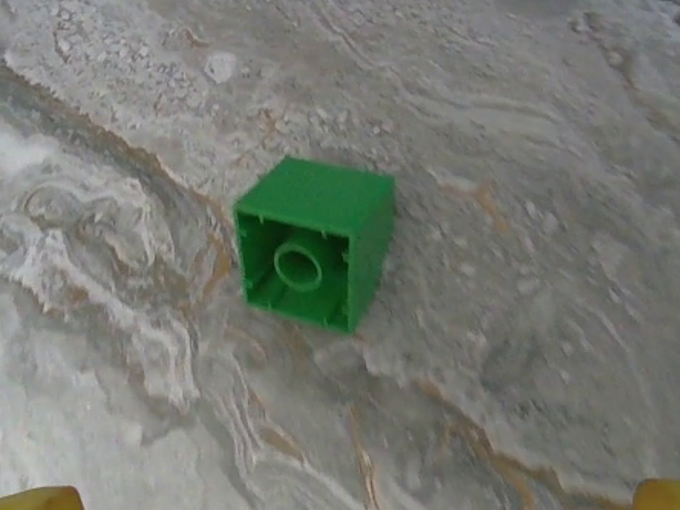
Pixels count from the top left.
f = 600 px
If you measured from the camera, would the point at (x=88, y=91) or the point at (x=304, y=161) be closer?
point at (x=304, y=161)
What's the z-distance of the marble table at pixel (x=596, y=149) from the camera? (in cm) Number only.
15.3
Judging from the image, how far is the point at (x=164, y=489) from the point at (x=590, y=383)? (in cm) Number only.
12.0
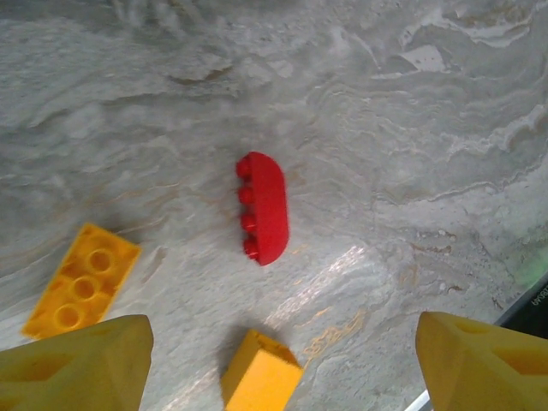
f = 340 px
If you measured from the camera, would the rounded red plastic brick at pixel (x=264, y=208) or the point at (x=299, y=253) be closer?
rounded red plastic brick at pixel (x=264, y=208)
What's the z-distance of the point at (x=467, y=79) from the camera? (in cm) Number only.
25.5
Judging from the image, how far is the point at (x=517, y=323) from the rounded red plastic brick at pixel (x=264, y=208)? (in cm) Number only.
23.6
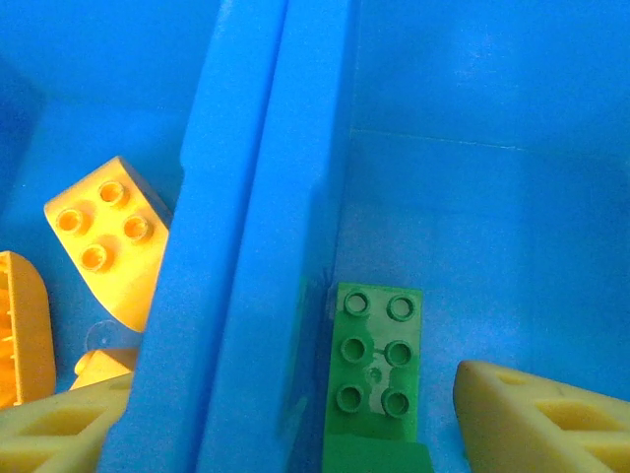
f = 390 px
If you measured from the camera, would the flat green six-stud brick at pixel (x=379, y=360) or the point at (x=549, y=269) be closer?
flat green six-stud brick at pixel (x=379, y=360)
What's the z-distance of the point at (x=24, y=302) from the camera? (in cm) Number only.
14.5
Judging from the image, how far is the flat green six-stud brick at pixel (x=379, y=360) from the point at (x=491, y=373)? (in cm) Number only.
2.8
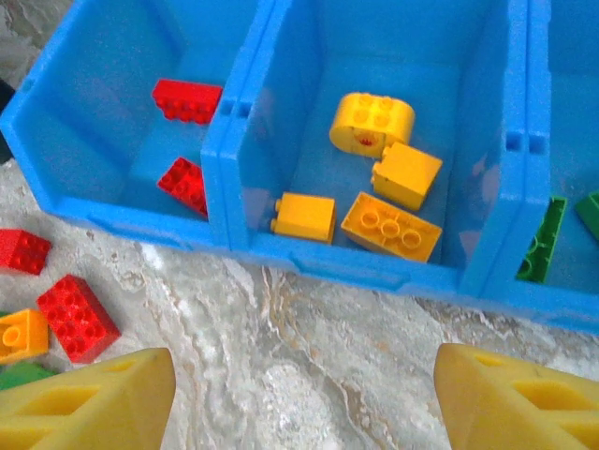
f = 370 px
If you measured from the camera, would the bin wall at pixel (x=374, y=267) or the point at (x=103, y=372) be closer?
point at (x=103, y=372)
What's the z-distance of the point at (x=574, y=326) from the camera? (in cm) Number only.
22.0
Judging from the image, how far is the point at (x=574, y=326) from the bin wall at pixel (x=374, y=267)? (in cm) Number only.
12.6
